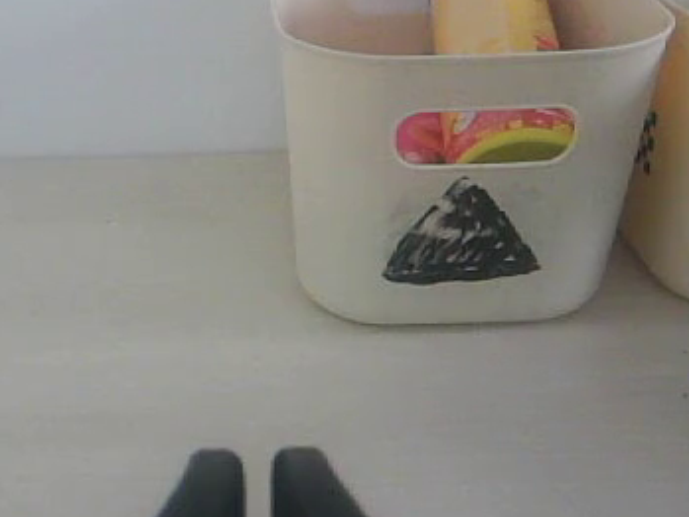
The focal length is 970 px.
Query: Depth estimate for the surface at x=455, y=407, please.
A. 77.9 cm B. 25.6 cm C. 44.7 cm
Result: C
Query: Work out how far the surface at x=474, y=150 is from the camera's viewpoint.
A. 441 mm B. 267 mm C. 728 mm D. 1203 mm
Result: A
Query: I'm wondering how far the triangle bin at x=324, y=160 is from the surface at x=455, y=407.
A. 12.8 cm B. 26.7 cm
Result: A
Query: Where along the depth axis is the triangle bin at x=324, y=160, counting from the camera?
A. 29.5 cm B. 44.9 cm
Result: B
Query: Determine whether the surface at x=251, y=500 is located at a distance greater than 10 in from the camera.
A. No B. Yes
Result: A
